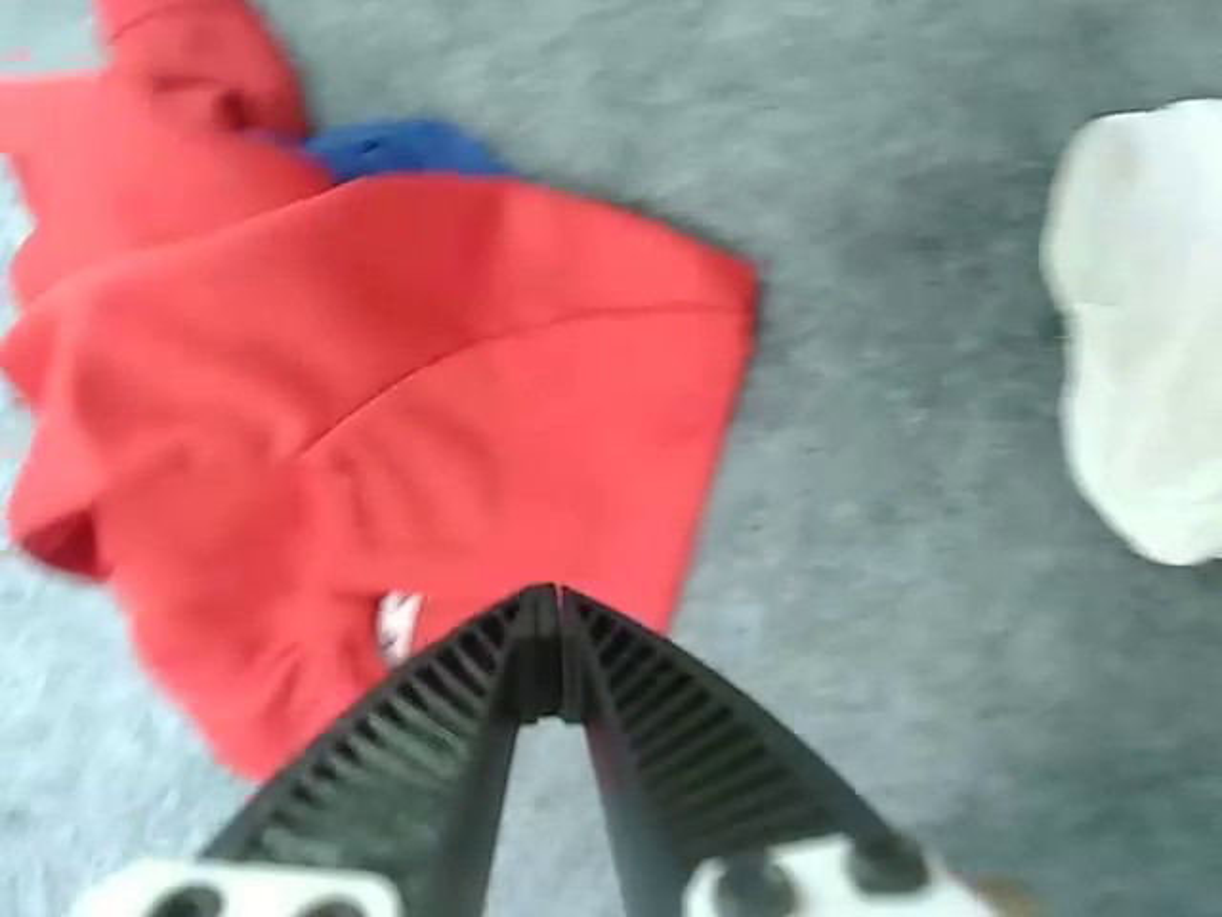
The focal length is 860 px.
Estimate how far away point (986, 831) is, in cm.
24.1
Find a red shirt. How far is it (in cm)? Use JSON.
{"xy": [382, 400], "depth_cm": 21.7}
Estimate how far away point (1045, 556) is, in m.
0.239
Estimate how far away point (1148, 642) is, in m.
0.235
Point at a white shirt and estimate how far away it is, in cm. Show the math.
Location: (1148, 363)
Edge pixels: (1130, 113), (1130, 547)
Size in pixels = 547 − 113 = 434 px
Actual size ≈ 11.4 cm
Distance from the camera = focal length × actual size ÷ size in pixels = 860 × 11.4 ÷ 434 = 22.6 cm
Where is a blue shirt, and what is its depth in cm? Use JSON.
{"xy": [400, 149], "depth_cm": 25.7}
